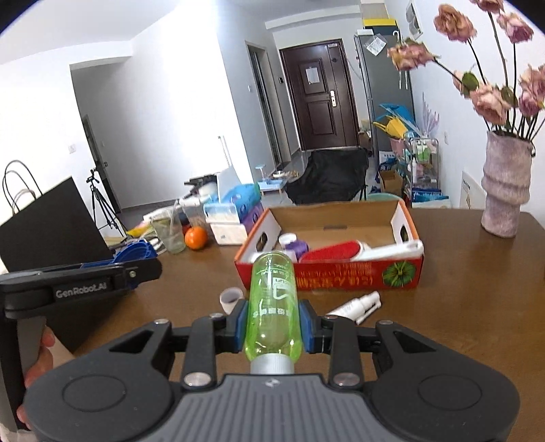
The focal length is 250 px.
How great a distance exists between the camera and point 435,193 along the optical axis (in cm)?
167.9

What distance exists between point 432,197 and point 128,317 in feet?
6.307

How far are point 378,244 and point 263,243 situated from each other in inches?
10.04

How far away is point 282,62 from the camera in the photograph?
380.4 centimetres

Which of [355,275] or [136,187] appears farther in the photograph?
[136,187]

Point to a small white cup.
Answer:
[230, 297]

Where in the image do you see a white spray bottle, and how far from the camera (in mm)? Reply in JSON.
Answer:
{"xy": [357, 306], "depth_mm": 360}

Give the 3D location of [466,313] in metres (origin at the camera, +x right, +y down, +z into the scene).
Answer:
(0.309, 0.109, 0.310)

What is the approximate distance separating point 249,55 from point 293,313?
3.801m

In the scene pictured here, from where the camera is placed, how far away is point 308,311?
0.378ft

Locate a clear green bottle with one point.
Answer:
(273, 302)

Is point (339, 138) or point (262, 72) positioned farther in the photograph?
point (339, 138)

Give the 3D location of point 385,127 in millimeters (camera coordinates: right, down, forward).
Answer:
(1187, -1263, 2307)

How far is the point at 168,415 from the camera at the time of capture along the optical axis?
0.136 feet

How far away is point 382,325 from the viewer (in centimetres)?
8.5

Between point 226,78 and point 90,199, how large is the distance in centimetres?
201.0

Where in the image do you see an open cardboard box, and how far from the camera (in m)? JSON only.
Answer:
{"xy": [340, 276], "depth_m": 0.411}

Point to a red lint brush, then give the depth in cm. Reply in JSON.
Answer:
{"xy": [336, 254], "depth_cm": 43.3}

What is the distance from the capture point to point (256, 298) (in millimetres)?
130

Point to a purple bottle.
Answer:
(296, 247)

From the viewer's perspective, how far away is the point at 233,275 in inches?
21.32

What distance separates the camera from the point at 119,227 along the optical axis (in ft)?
8.128

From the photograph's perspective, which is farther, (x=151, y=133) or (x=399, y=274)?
(x=151, y=133)
